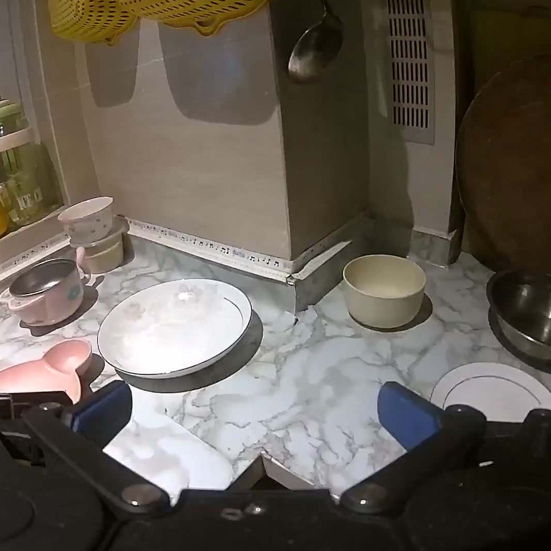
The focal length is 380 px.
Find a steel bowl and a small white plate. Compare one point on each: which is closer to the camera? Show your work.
Steel bowl: at (545, 317), depth ≈ 42.9 cm
Small white plate: at (174, 328), depth ≈ 51.5 cm
Comparison: 42.9 < 51.5
Closer: steel bowl
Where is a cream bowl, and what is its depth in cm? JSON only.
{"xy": [382, 298], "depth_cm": 43.8}
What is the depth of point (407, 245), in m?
0.623
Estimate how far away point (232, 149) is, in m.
0.466
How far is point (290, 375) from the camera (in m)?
0.426
